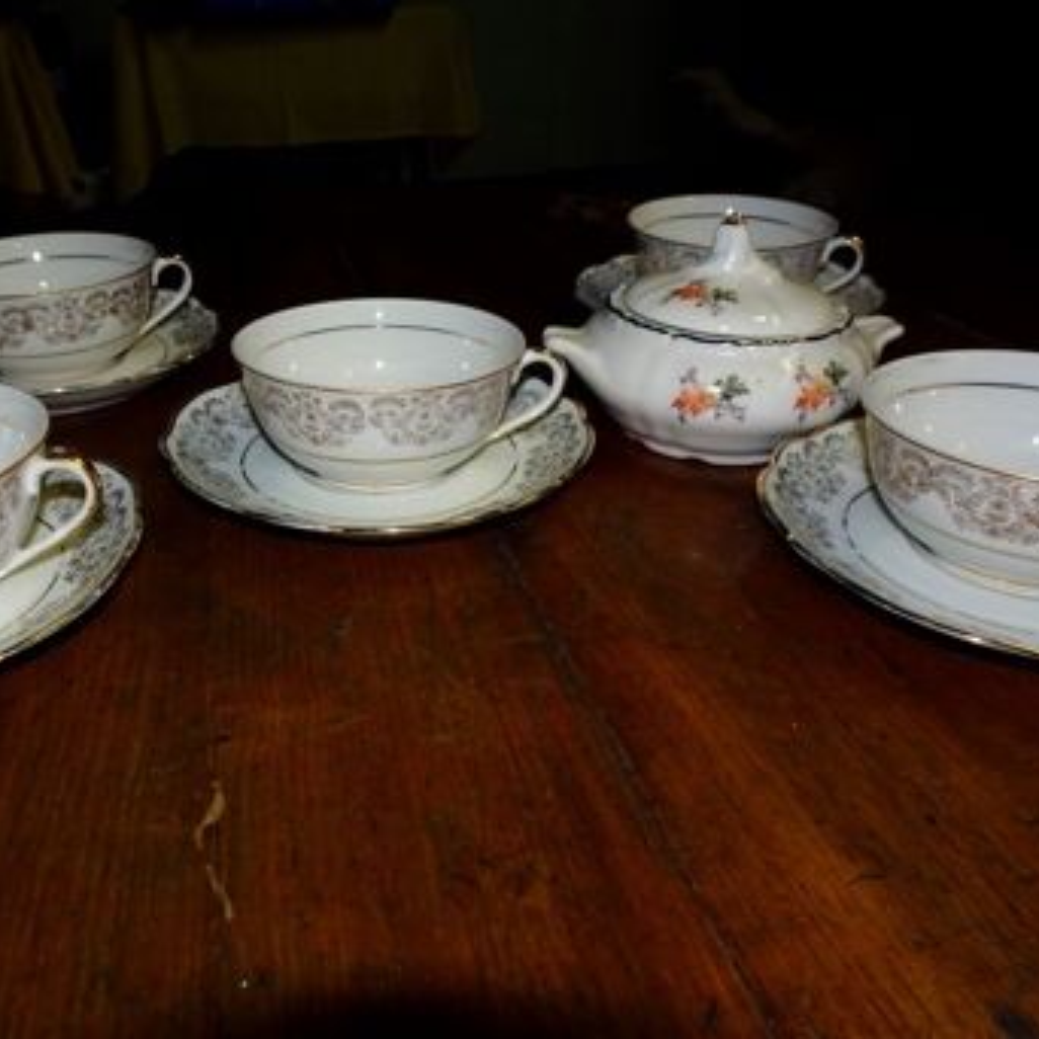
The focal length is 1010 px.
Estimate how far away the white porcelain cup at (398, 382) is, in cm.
35.3
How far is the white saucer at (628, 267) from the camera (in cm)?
50.2
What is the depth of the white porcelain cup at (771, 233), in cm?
49.2
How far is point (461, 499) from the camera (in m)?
0.353
